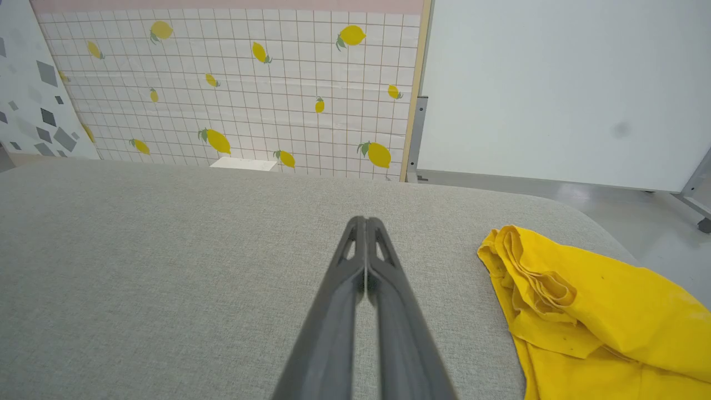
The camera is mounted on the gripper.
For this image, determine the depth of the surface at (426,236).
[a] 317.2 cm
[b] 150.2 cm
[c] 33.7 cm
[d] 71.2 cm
c
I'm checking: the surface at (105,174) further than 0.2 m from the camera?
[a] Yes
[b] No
a
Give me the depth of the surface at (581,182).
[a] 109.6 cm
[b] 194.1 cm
a
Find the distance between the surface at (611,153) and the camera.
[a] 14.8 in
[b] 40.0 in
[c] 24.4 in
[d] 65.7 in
b
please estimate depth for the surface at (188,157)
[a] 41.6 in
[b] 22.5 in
a
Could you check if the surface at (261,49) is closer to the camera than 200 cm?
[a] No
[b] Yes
b
